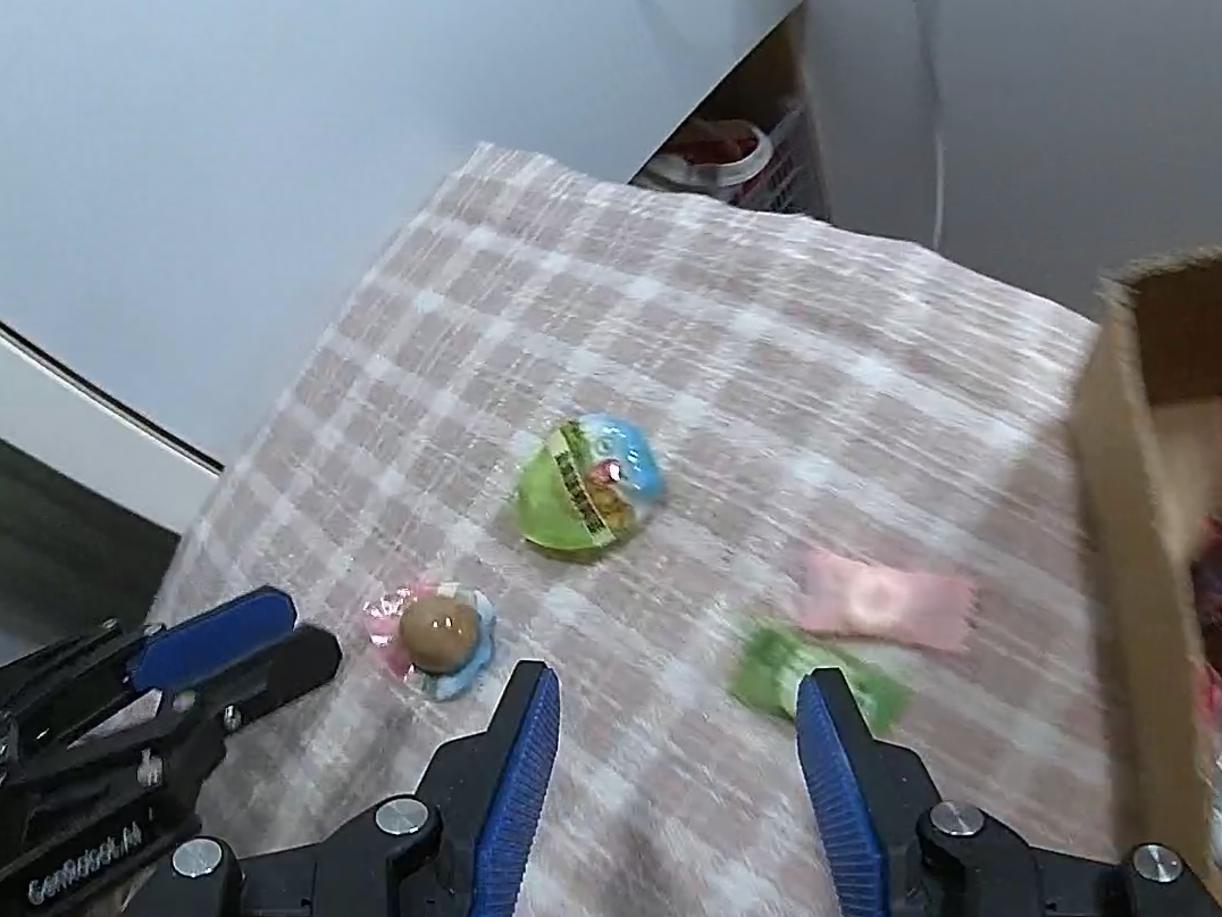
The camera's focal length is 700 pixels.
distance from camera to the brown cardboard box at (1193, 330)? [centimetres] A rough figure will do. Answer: Estimated at 15cm.
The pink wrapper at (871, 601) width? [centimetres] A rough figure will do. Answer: roughly 2cm
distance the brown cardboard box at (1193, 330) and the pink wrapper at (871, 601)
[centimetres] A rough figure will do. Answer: Straight line: 12cm.
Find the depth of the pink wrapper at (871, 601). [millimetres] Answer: Close to 189mm.
